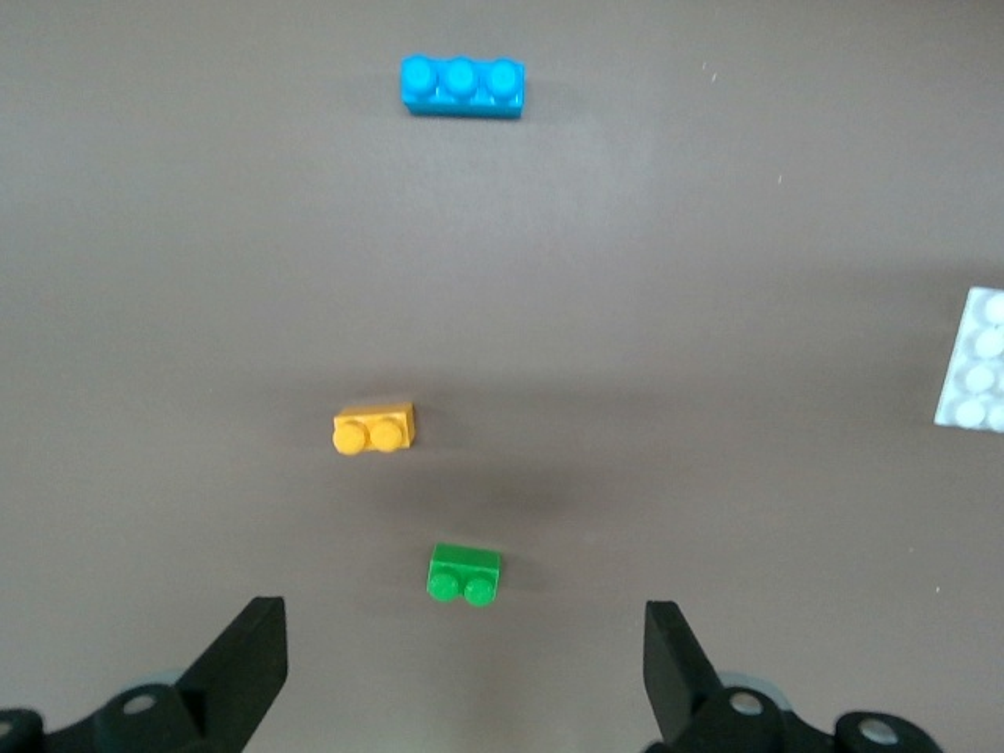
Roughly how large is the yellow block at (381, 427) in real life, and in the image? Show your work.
True span ≈ 6.6 cm
Endpoints: (334, 431), (413, 426)
Span in pixels = √((413 − 334)² + (431 − 426)²) = 79 px
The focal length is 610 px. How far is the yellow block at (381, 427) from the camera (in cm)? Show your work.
Depth = focal length × true span ÷ span in pixels = 610 × 6.6 ÷ 79 = 51.0 cm
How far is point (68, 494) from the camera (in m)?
0.564
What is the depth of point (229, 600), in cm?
58.9
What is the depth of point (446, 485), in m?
0.569
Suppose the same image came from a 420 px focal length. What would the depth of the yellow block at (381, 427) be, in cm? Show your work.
Depth = focal length × true span ÷ span in pixels = 420 × 6.6 ÷ 79 = 35.1 cm
